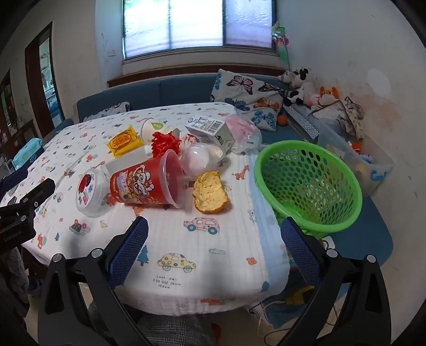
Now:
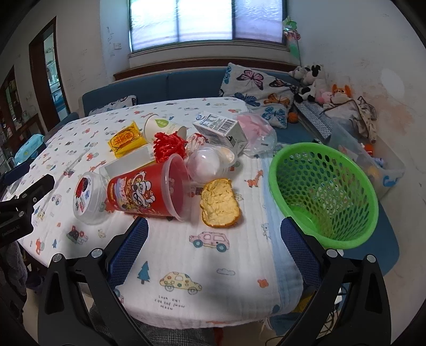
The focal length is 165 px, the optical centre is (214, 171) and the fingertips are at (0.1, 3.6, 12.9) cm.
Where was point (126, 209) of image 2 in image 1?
[127, 200]
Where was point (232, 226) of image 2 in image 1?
[221, 212]
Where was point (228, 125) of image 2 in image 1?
[216, 126]
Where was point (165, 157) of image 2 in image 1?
[162, 153]
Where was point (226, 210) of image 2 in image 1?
[216, 199]
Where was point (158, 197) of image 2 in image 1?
[157, 185]
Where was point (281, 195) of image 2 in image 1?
[267, 189]
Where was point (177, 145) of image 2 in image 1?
[172, 143]
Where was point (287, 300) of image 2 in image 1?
[276, 278]
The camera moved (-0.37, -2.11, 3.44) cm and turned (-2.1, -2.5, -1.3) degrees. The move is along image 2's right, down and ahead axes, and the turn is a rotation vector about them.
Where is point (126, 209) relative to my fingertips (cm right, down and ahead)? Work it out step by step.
Same point in image 1: (127, 200)
Lens distortion: too large to triangulate
Depth by eye ≈ 20.8 cm
Right of the camera ≈ -12.7 cm
Down from the camera ≈ 5.5 cm
Offset = (right, down, depth) − fingertips = (-12.7, 5.5, 20.8) − (0.1, 3.6, 12.9) = (-12.8, 1.9, 7.9) cm
If I closed now, would that point be between the fingertips? no
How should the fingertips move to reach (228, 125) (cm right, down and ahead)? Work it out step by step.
Same point in image 1: (216, 126)
Lens distortion: small
With the camera's turn undone = (216, 126) rotated by (2.1, 2.5, 1.3) degrees = (224, 119)
Disparity in y = 119 − 125 = -6 px, too small to triangulate
Depth by eye ≈ 28.7 cm
Right of the camera ≈ 2.5 cm
Down from the camera ≈ -8.2 cm
Offset = (right, down, depth) − fingertips = (2.5, -8.2, 28.7) − (0.1, 3.6, 12.9) = (2.4, -11.8, 15.8) cm
If I closed now, would that point be between the fingertips? no
